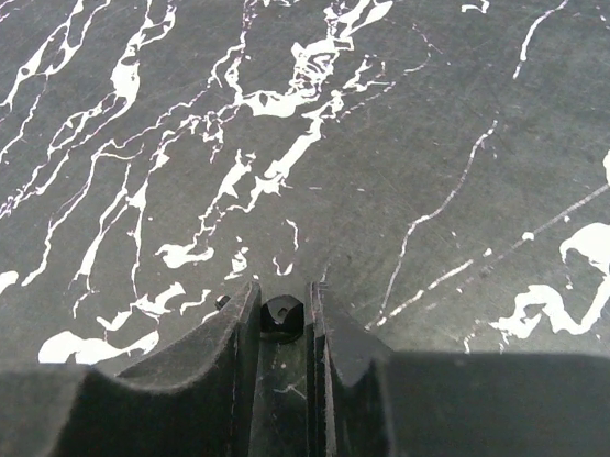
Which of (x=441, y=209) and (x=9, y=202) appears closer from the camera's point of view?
(x=441, y=209)

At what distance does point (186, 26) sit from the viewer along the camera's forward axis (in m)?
0.224

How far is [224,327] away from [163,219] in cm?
9.5

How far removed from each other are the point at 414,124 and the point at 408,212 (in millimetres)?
40

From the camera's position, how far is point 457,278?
0.148 meters

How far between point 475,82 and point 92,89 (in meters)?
0.182

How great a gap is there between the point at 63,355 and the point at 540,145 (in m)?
0.198

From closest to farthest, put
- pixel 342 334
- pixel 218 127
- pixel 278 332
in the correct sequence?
pixel 342 334 < pixel 278 332 < pixel 218 127

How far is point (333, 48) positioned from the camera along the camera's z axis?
201 mm

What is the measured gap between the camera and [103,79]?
0.722 ft

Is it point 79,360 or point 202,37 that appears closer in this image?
point 79,360

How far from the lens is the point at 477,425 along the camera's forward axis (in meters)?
0.030

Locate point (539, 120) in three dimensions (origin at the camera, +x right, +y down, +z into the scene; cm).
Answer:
(9.1, -4.2, 16.7)

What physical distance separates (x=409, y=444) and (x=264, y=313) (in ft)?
0.393

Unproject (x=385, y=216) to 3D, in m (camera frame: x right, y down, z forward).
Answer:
(0.030, -0.004, 0.162)

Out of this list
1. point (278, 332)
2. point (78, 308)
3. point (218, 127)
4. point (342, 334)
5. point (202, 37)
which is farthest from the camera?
point (202, 37)

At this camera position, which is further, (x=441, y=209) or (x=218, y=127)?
(x=218, y=127)

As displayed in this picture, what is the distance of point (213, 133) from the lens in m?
0.193

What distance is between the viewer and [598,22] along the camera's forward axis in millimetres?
181

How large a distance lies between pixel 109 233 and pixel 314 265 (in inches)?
3.53

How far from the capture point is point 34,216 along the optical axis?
19.3 centimetres

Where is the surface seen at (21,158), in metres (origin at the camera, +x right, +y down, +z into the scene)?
(-0.137, -0.034, 0.208)

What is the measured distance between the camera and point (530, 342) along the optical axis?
136mm
